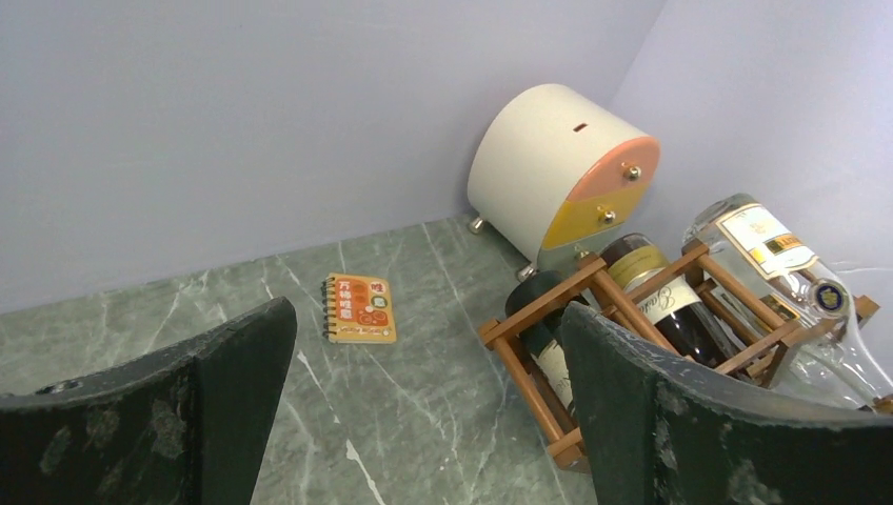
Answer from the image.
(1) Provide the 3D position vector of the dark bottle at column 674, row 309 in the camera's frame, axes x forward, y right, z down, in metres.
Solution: (0.470, 0.238, 0.057)
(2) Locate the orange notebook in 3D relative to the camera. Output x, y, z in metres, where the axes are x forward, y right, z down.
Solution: (0.563, -0.107, 0.065)
